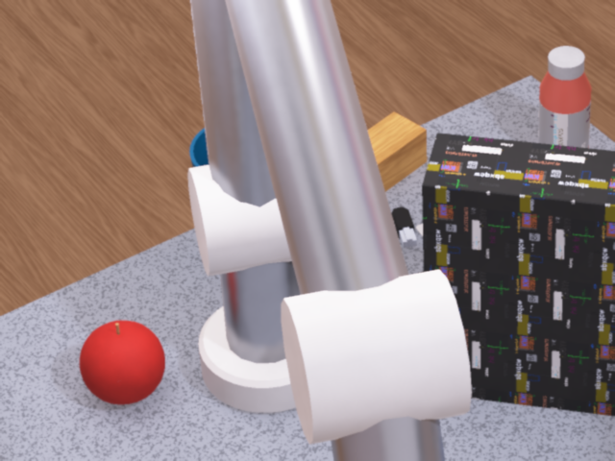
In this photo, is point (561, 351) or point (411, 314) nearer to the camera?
point (411, 314)

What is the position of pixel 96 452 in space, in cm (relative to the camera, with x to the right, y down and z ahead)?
(-16.0, 16.9, 176.2)

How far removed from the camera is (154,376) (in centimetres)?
177.2

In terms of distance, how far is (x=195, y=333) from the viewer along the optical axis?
1.855 metres

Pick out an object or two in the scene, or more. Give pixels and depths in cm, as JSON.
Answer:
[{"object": "bottle", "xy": [565, 100], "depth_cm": 193.4}]

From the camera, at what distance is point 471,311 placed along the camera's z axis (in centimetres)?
172.5

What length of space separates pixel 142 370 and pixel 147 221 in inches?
63.34

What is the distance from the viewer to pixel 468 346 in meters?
1.749

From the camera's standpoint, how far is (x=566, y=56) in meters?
1.931

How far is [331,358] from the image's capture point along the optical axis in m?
1.222

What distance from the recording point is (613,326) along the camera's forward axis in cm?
170.3

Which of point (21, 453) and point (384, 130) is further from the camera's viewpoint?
point (384, 130)

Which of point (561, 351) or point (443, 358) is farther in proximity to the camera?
point (561, 351)

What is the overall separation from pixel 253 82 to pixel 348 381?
0.707 feet

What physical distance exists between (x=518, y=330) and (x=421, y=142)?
0.303 m

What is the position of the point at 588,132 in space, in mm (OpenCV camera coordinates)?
(239, -84, 1972)

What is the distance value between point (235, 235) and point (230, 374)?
0.141 metres

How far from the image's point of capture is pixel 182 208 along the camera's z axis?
3.381 m
